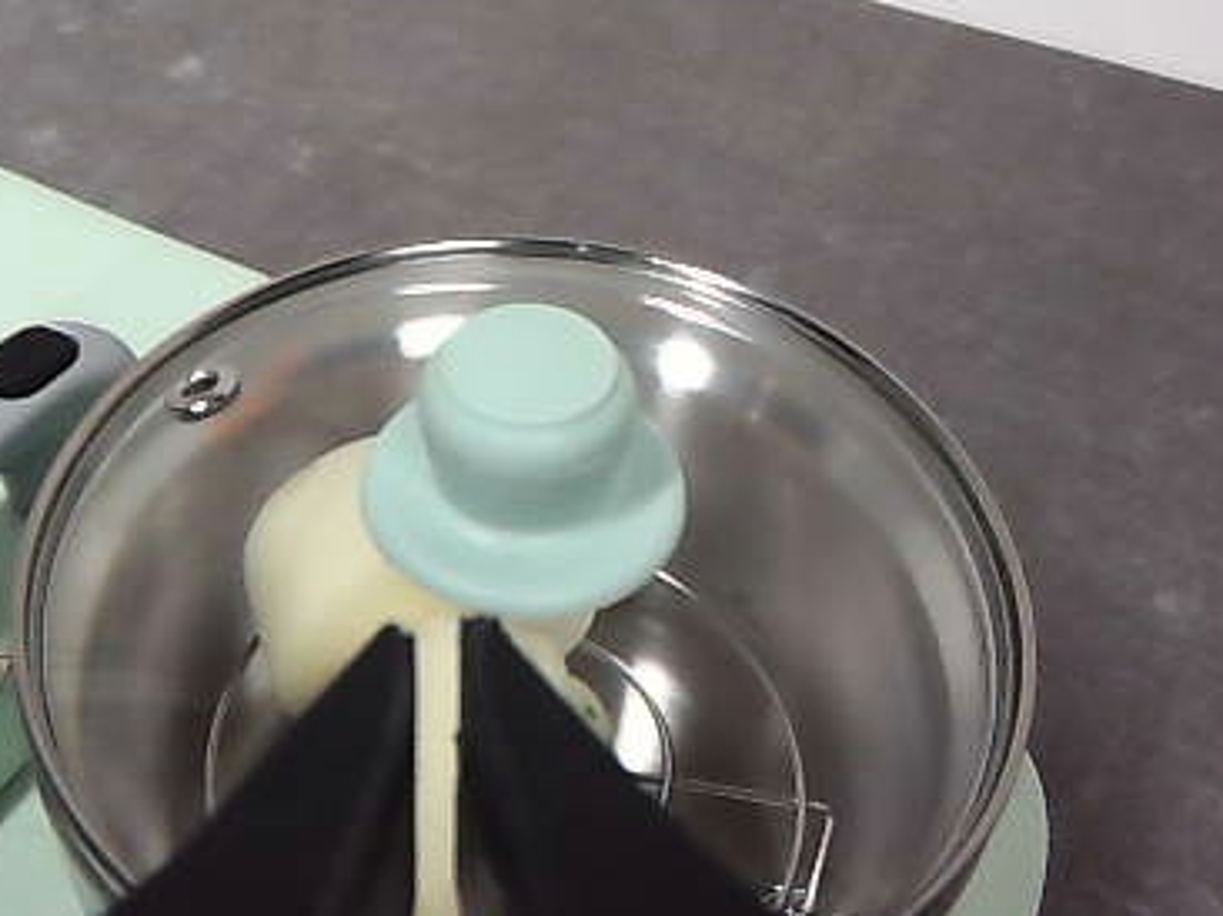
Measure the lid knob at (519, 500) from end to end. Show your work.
True size: about 4.1 cm
Endpoints: (452, 599), (618, 356)
Apparent size = sqrt((618 - 452)^2 + (599 - 356)^2) = 294 px
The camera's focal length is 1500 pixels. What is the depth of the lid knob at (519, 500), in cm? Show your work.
Distance = focal length * true size / apparent size = 1500 * 4.1 / 294 = 20.9 cm
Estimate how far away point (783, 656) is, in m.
0.279
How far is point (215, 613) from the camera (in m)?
0.273
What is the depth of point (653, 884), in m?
0.081
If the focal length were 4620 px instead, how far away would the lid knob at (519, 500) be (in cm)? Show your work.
Distance = focal length * true size / apparent size = 4620 * 4.1 / 294 = 64.4 cm
